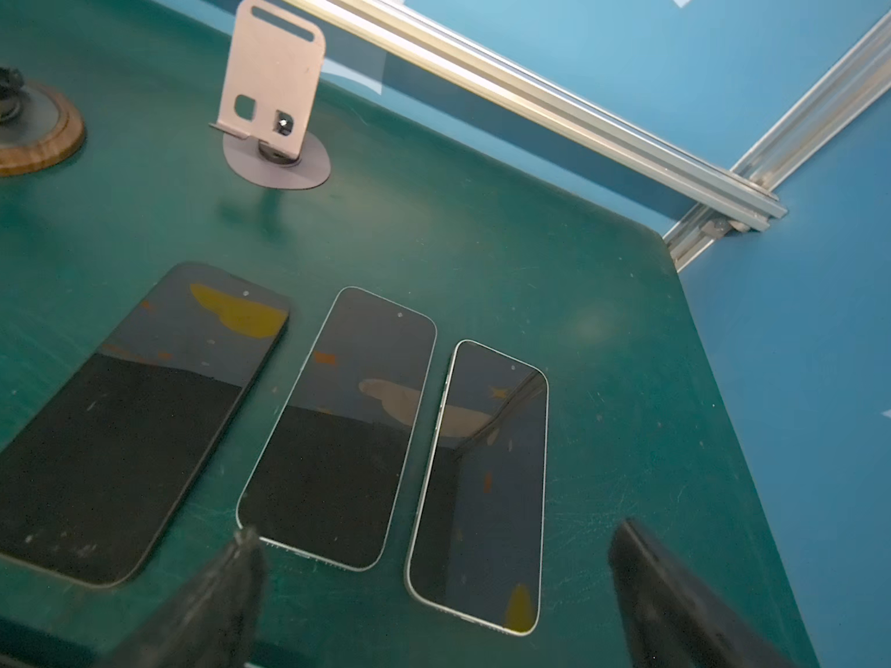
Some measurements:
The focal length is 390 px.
What would you say the width of the phone screen at <347, 434> is?
7.1 cm.
What's the camera's distance to the green table mat at <473, 242>?
35.7 cm.
The phone screen at <347, 434>, length end to end?
14.8 cm.
Please compute the straight-line distance between the phone screen at <347, 434> and the green table mat at <473, 242>.
20.8 cm.
How far off is the phone screen at <347, 434> from whoever took this picture?
21.4 cm.
